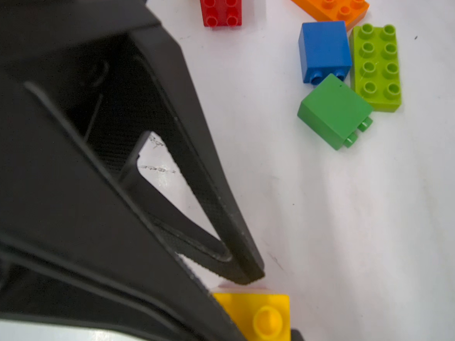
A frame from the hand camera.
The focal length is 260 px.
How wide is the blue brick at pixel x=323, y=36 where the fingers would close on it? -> Looks like 3.4 cm.
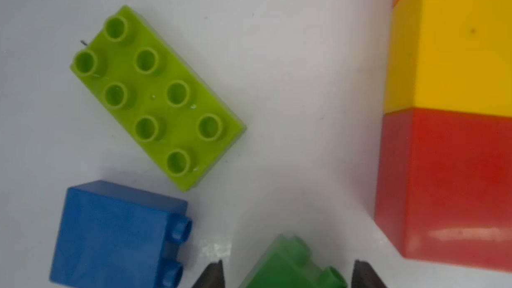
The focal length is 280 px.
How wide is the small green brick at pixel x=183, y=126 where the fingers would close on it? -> Looks like 3.2 cm.
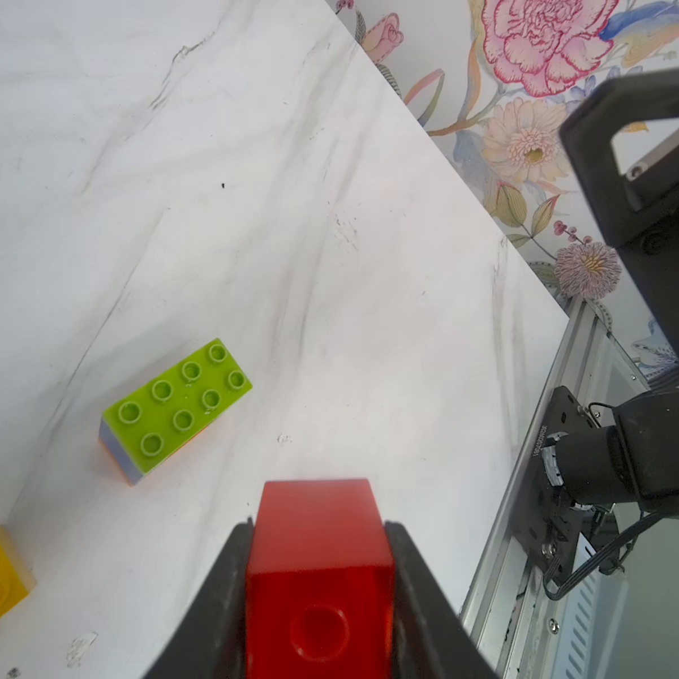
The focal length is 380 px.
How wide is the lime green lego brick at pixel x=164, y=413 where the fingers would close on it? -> Looks like 3.1 cm.
